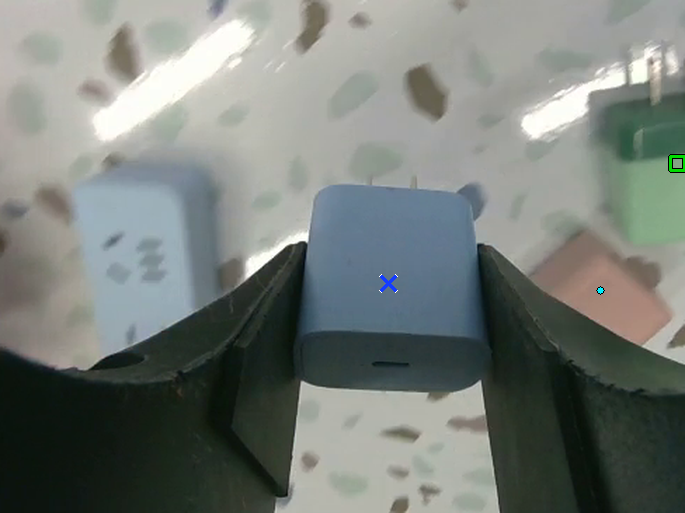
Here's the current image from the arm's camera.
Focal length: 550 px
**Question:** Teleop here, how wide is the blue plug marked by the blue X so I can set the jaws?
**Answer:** 3.9 centimetres

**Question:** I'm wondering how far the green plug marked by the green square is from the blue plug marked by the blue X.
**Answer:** 10.7 centimetres

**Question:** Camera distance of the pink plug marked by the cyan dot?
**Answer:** 19.2 centimetres

